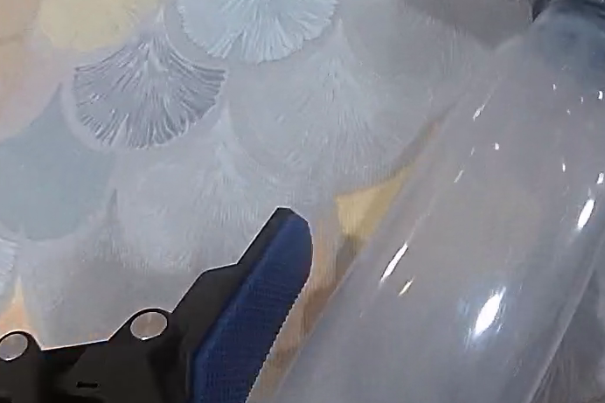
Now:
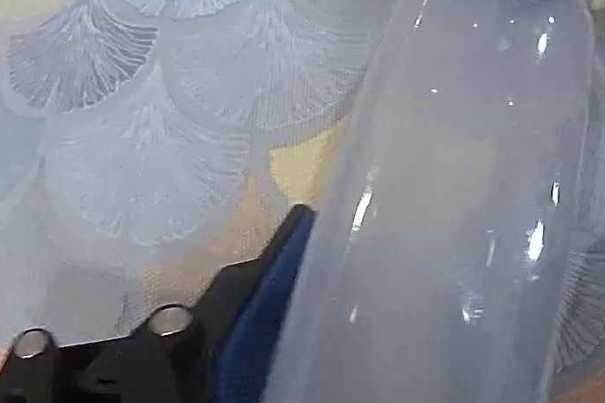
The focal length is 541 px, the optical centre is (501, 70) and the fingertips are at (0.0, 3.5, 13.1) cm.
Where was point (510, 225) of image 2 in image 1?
[545, 268]
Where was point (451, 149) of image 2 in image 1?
[503, 205]
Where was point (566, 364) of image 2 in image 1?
[593, 397]
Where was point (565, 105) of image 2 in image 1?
out of view
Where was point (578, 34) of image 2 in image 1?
out of view
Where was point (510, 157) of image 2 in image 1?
[555, 214]
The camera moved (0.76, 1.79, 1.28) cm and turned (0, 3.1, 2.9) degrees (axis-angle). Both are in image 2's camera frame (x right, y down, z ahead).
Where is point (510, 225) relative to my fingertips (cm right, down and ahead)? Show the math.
Same point in image 1: (545, 268)
Lens distortion: too large to triangulate
Depth by eye: about 11.3 cm
Right of the camera = (x - centre x) * depth / focal length = (510 - 501) * 11.3 / 541 = 0.2 cm
Down from the camera = (y - centre y) * depth / focal length = (225 - 70) * 11.3 / 541 = 3.2 cm
Offset = (right, down, depth) - fingertips = (0.2, 3.2, 11.3) - (0.0, 3.5, 13.1) = (0.2, -0.3, -1.8) cm
Is that point where the fingertips would close? yes
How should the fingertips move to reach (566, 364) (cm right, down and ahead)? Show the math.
Same point in image 1: (593, 397)
Lens distortion: too large to triangulate
Depth by eye: about 12.0 cm
Right of the camera: about 1.6 cm
Down from the camera: about 7.4 cm
Offset = (right, down, depth) - fingertips = (1.6, 7.4, 12.0) - (0.0, 3.5, 13.1) = (1.6, 3.9, -1.1) cm
Is that point where the fingertips would close? no
